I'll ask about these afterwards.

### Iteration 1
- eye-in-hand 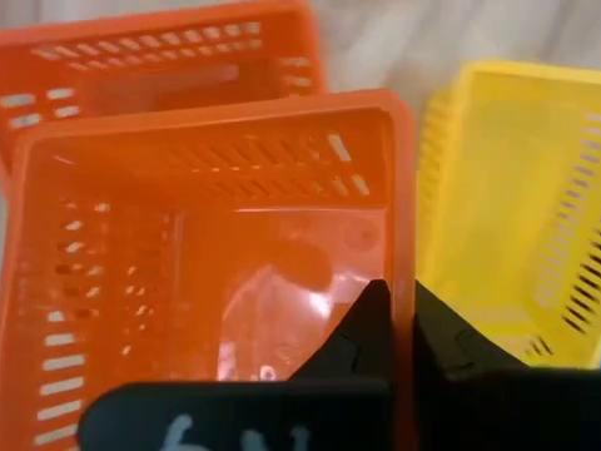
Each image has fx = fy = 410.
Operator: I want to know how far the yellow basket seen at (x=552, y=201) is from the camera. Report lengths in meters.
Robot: 0.228 m
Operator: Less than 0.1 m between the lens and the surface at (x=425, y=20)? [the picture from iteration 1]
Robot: no
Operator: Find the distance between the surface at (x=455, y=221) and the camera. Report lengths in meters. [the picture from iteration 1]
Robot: 0.229 m

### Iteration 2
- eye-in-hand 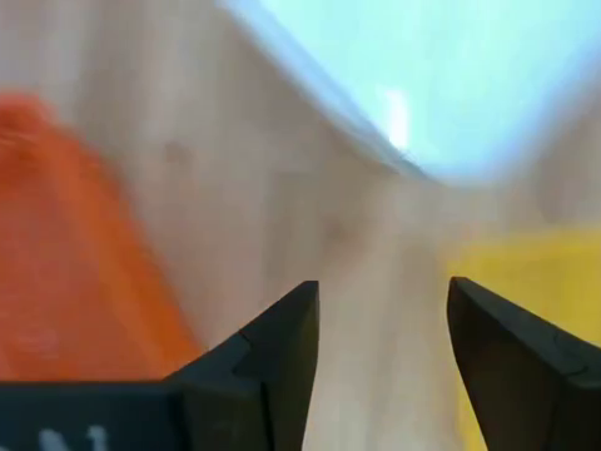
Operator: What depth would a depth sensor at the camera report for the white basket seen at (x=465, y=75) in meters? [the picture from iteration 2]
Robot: 0.222 m
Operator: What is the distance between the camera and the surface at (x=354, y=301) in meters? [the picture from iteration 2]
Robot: 0.230 m
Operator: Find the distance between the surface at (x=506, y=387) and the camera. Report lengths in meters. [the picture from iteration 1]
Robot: 0.042 m
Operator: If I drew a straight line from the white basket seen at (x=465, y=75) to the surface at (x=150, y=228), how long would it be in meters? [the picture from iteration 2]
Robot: 0.194 m
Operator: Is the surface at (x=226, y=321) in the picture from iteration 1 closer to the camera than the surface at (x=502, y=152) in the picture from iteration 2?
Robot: yes
